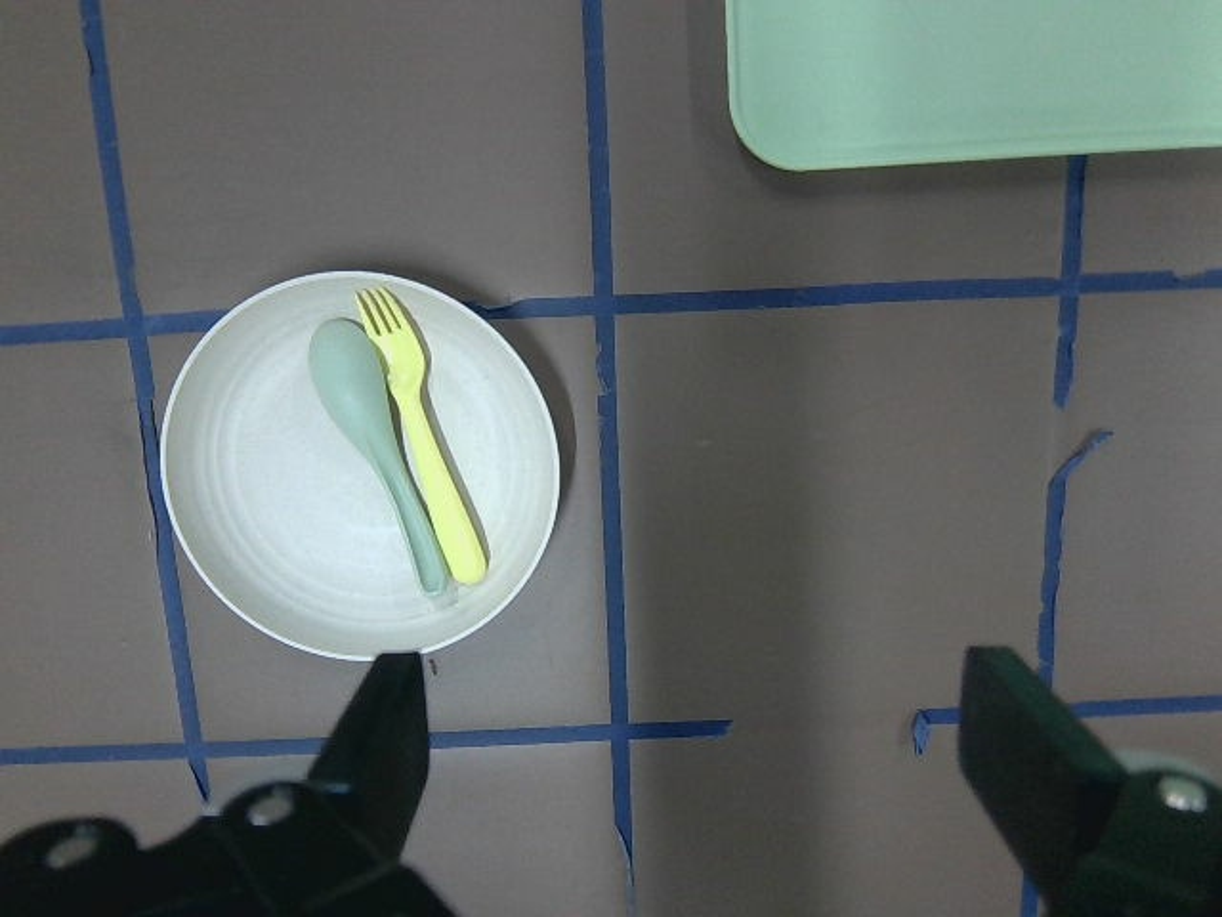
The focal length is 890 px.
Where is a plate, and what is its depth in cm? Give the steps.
Position in the image: (281, 516)
Edges: (165, 488), (553, 439)
Span in pixels = √((553 - 165)² + (488 - 439)²) = 391 px
True span ≈ 19.3 cm
Depth = focal length · true span / span in pixels = 890 · 19.3 / 391 = 43.9 cm
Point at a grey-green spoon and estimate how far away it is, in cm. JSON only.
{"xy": [346, 363], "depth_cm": 43.8}
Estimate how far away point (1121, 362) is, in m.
0.458
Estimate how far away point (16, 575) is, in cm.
47.5
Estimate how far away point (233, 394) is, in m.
0.447
